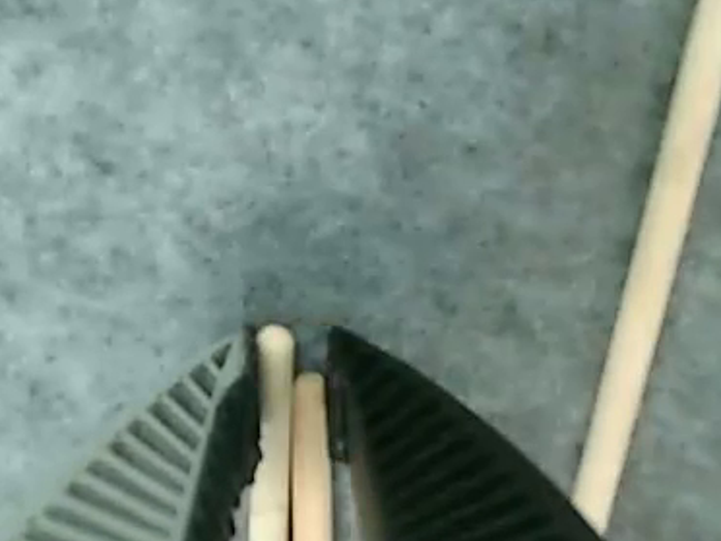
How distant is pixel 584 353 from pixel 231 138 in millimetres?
56

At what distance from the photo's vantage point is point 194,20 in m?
0.104

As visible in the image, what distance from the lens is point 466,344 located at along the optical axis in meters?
0.120

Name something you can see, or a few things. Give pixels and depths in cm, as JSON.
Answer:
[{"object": "spare stick", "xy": [675, 181], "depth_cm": 11.2}]

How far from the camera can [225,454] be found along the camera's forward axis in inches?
4.09

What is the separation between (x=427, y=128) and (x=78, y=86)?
4.3 centimetres

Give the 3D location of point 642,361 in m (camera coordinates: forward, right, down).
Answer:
(0.121, 0.039, 0.013)

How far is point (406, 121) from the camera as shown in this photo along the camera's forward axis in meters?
0.109

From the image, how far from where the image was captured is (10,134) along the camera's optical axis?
10.8cm

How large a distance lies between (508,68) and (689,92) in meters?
0.023

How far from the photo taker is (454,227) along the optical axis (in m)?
0.114

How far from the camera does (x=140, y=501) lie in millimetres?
93

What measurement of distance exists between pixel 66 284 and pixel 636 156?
0.249 ft

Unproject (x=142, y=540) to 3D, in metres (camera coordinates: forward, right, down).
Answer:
(0.089, -0.022, 0.027)

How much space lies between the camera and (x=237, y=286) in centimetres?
11.6

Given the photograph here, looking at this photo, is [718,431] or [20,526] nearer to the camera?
[20,526]
